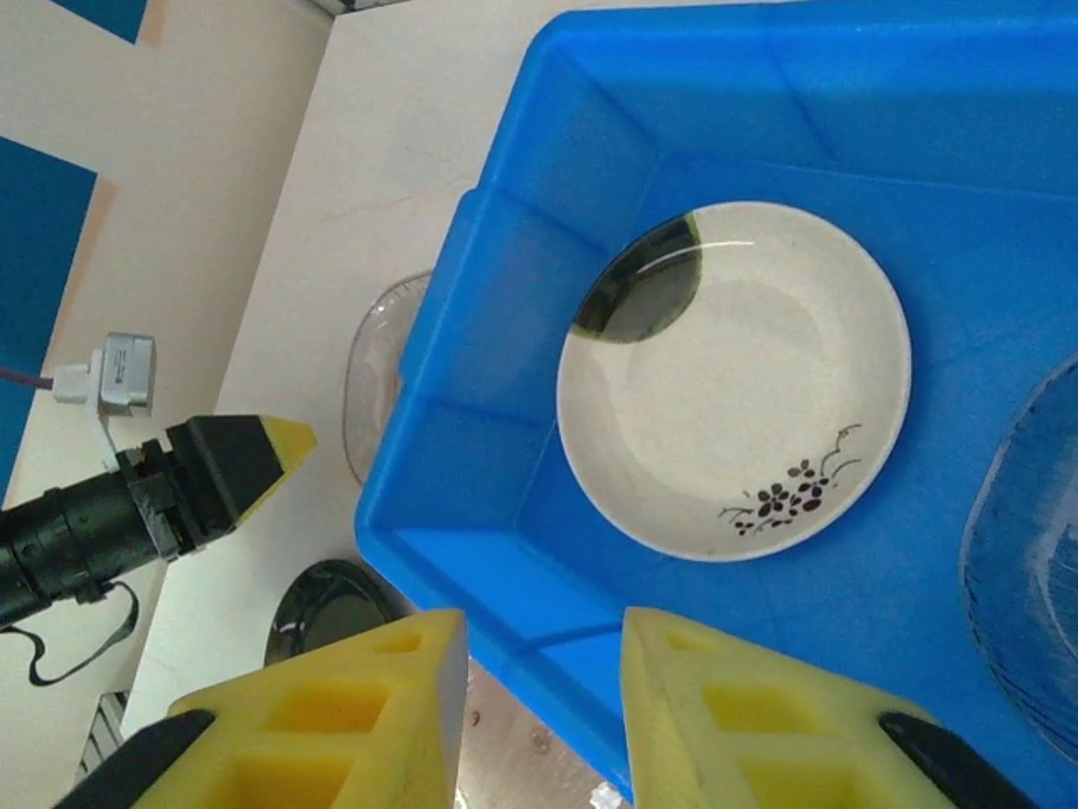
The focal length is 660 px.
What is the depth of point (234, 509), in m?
0.347
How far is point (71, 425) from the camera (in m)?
0.571
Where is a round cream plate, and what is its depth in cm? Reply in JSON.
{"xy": [735, 366], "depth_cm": 28.4}
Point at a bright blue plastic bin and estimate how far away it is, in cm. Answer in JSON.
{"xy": [915, 125], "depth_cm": 21.6}
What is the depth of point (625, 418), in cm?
31.1
